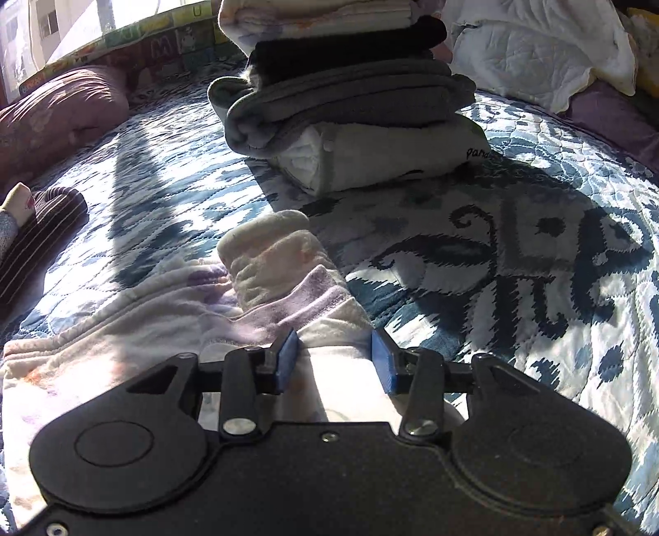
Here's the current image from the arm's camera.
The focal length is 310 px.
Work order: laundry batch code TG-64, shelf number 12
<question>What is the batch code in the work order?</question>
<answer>TG-64</answer>
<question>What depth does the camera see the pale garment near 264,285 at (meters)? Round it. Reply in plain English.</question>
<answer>The depth of the pale garment near 264,285 is 0.17 m.</answer>
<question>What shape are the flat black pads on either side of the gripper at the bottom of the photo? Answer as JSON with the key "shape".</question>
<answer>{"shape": "round"}</answer>
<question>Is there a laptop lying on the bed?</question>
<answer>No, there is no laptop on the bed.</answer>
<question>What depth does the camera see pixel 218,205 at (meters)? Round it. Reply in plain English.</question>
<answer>Relative to the camera, pixel 218,205 sits at a depth of 0.27 m.</answer>
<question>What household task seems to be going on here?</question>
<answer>Folding laundry</answer>
